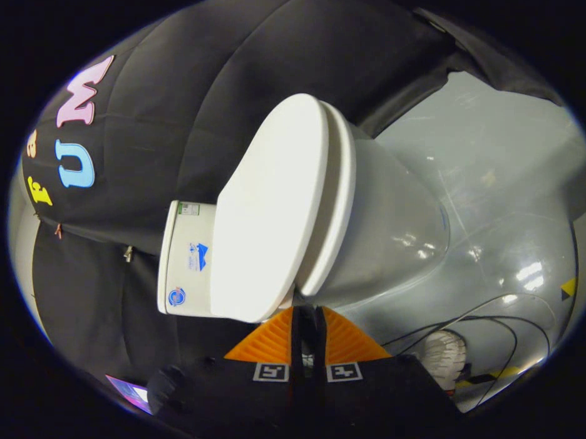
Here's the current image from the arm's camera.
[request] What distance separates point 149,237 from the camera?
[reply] 1071 mm
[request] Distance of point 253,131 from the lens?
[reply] 604 mm
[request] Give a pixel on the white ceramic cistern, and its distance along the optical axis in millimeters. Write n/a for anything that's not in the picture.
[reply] 186,259, 472 mm
